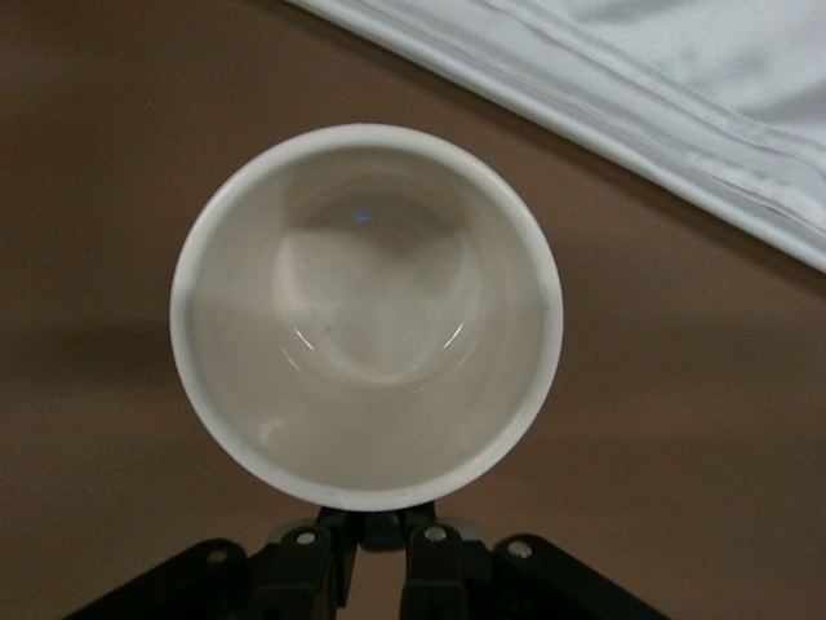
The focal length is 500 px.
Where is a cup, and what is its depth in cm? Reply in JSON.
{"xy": [365, 309], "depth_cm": 20.3}
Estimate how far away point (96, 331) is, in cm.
25.2
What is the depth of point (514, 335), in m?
0.160
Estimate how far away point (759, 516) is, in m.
0.249
